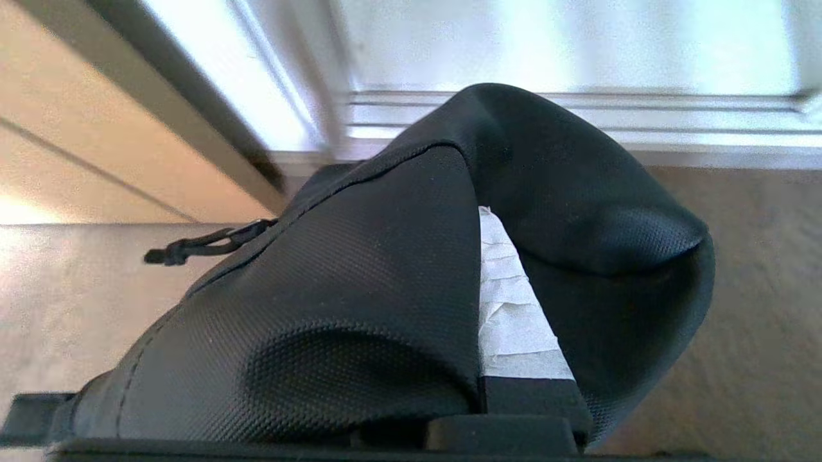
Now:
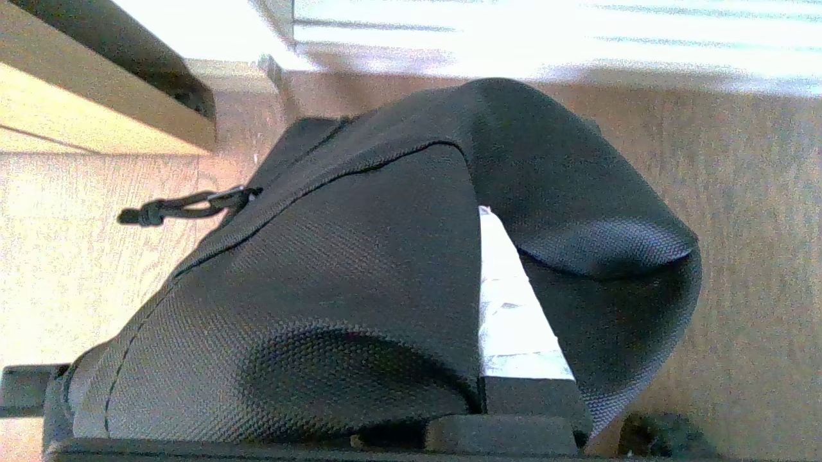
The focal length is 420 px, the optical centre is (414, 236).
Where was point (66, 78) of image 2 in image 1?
[208, 155]
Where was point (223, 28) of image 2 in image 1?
[303, 127]
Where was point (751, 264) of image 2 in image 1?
[750, 313]
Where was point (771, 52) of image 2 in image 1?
[728, 136]
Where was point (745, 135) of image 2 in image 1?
[724, 202]
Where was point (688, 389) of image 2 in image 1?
[708, 435]
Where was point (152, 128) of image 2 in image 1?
[248, 195]
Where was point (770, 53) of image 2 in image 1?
[727, 136]
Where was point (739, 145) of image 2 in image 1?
[720, 210]
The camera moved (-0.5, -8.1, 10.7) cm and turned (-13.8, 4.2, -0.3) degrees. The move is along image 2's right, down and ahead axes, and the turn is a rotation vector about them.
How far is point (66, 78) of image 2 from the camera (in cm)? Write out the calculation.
Match in image 1: (208, 155)
Lens distortion: small
Without the rotation = (208, 155) rotated by (13.8, -4.2, 0.3) degrees = (150, 35)
Parallax in x = 150 - 66 = 84 px
Pixels from centre = 150 - 414 = -264 px
Depth = (focal length × move right - pixels from centre × move ahead) / parallax = (420 × (-0.5) - (-264) × 10.7) / 84 = (-210 - (-2824.8)) / 84 = 2614.8 / 84 = 31.1 cm
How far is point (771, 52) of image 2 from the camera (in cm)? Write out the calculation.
Match in image 1: (728, 136)
Lens distortion: small
Without the rotation = (728, 136) rotated by (13.8, -4.2, 0.3) degrees = (708, 31)
Parallax in x = 708 - 771 = -63 px
Pixels from centre = 708 - 414 = 294 px
Depth = (focal length × move right - pixels from centre × move ahead) / parallax = (420 × (-0.5) - 294 × 10.7) / (-63) = (-210 - 3145.8) / (-63) = -3355.8 / (-63) = 53.3 cm
